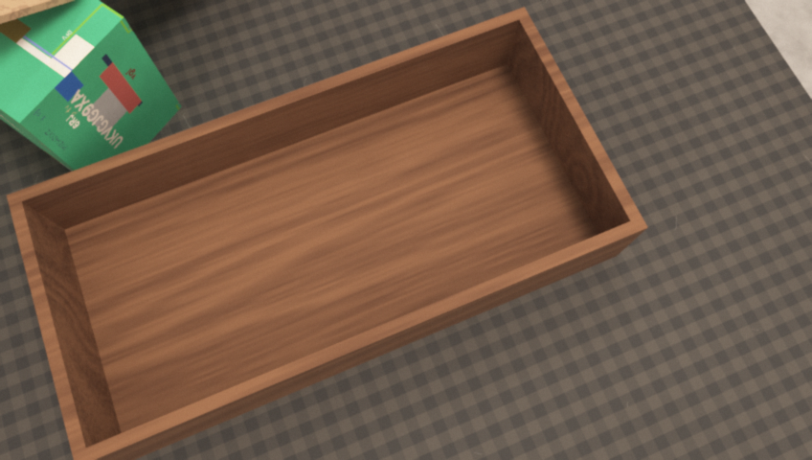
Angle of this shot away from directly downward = 18 deg
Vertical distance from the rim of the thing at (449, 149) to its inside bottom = 4 cm
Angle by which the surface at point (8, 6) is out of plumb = 59 deg
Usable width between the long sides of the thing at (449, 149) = 12 cm
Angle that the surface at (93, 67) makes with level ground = 90 deg
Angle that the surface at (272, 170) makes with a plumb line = 90 deg
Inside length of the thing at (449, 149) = 26 cm
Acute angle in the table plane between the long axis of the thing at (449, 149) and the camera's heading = 67 deg
